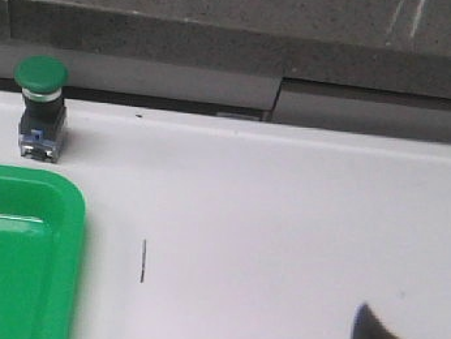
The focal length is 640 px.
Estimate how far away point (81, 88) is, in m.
0.575
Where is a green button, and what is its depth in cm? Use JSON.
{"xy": [42, 74], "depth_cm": 46.6}
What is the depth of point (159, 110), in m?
0.574
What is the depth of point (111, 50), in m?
0.523
